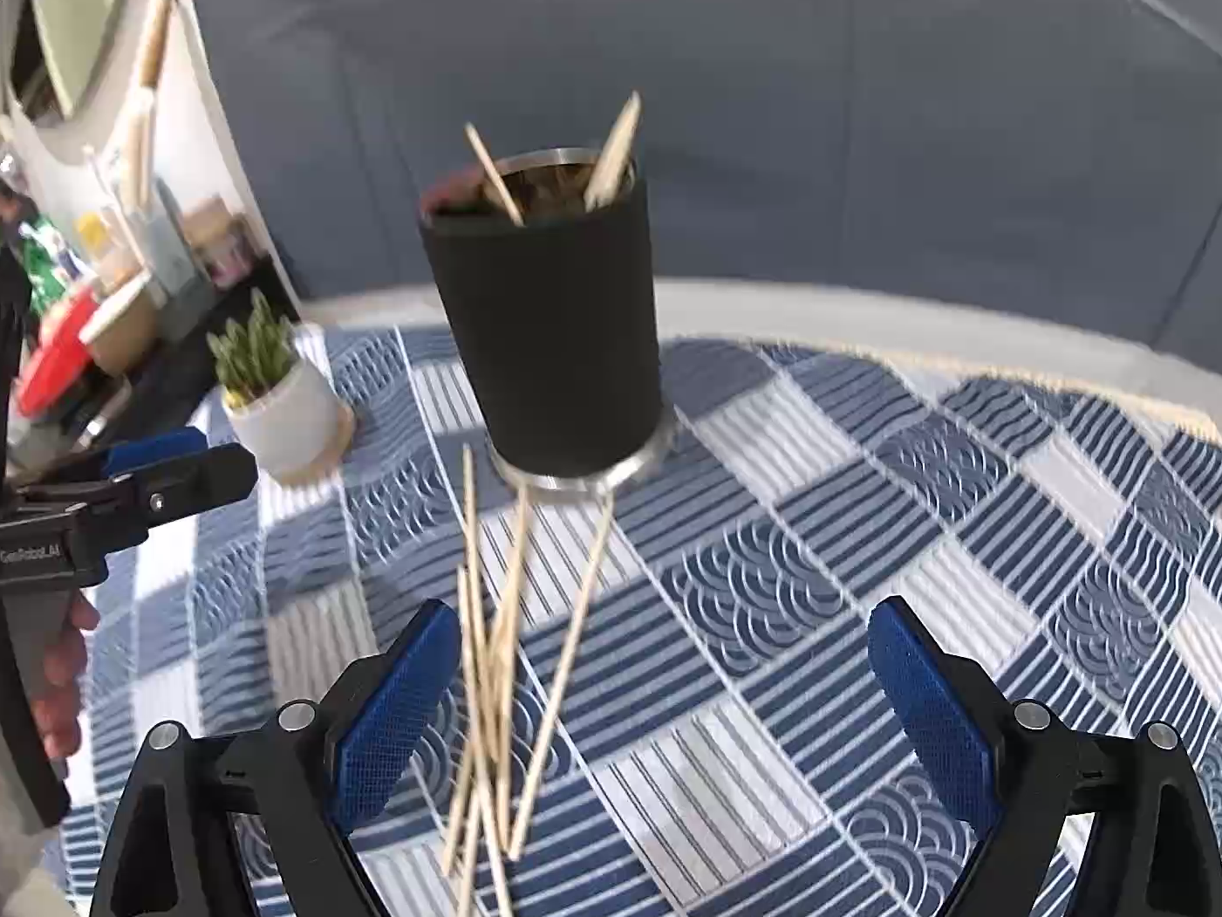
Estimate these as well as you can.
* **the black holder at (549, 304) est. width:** 9.4 cm
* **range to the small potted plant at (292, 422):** 28.6 cm
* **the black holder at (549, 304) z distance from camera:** 21.0 cm
